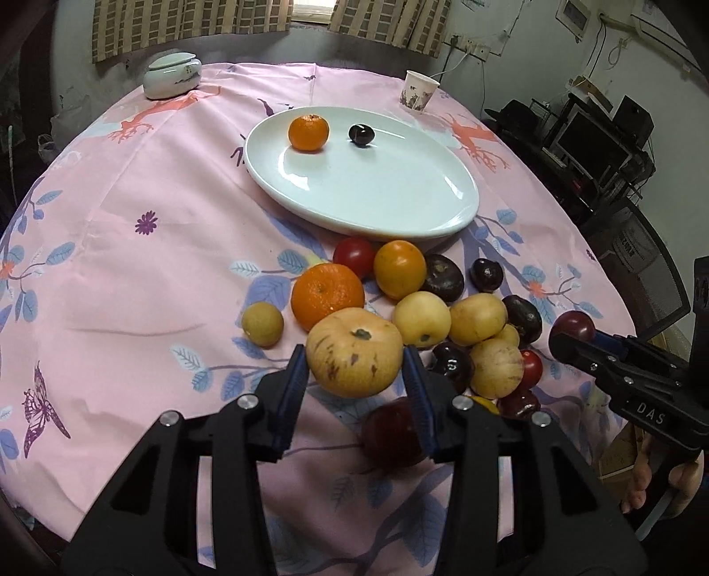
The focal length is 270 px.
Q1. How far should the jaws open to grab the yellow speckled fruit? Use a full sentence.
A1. The true width of the yellow speckled fruit is 4.1 centimeters.

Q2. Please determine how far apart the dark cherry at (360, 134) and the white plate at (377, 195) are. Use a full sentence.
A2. Measured in 3D, the distance from the dark cherry to the white plate is 10.3 centimeters.

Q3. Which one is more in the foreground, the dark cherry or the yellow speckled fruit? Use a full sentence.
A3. From the camera's viewpoint, the closer of the dark cherry and the yellow speckled fruit is the yellow speckled fruit.

